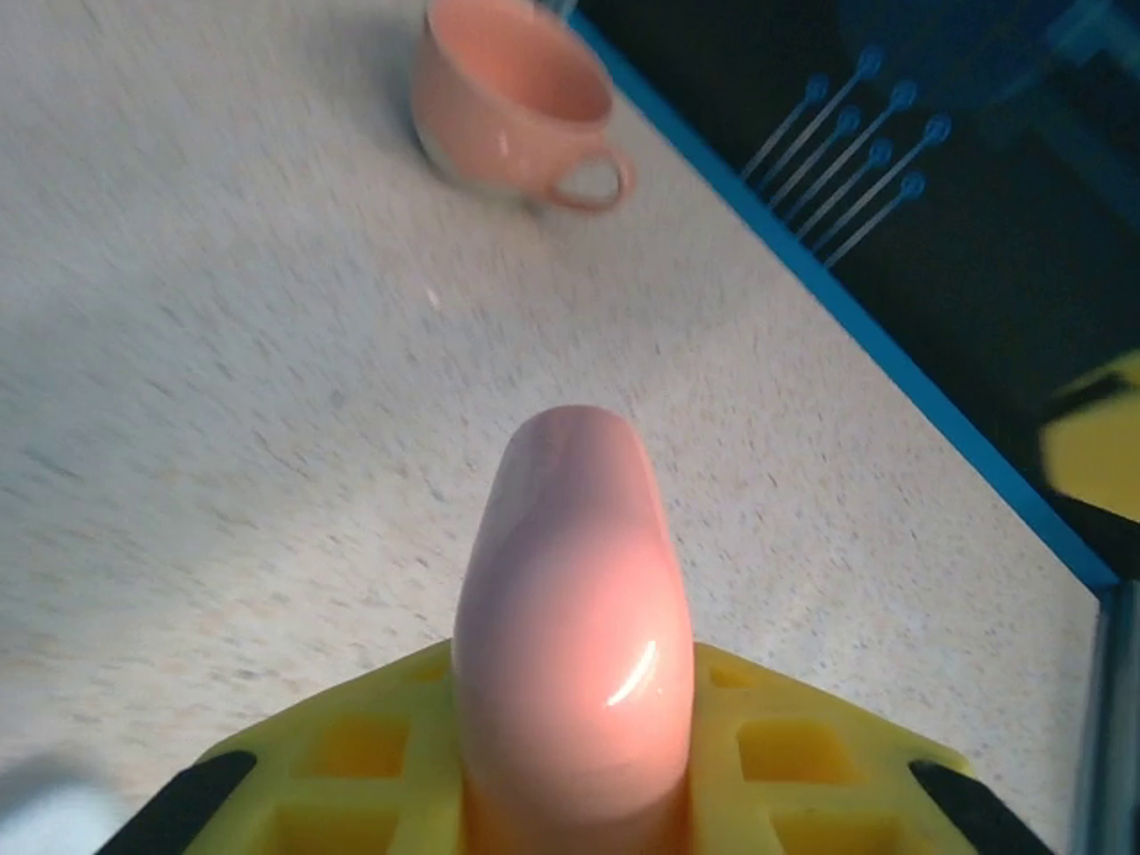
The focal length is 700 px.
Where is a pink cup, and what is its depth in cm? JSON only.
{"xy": [506, 105], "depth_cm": 34.8}
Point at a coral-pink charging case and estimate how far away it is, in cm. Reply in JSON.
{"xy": [572, 626], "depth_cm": 5.8}
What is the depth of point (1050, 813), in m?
0.38
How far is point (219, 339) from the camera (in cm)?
29.3
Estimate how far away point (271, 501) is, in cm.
26.8
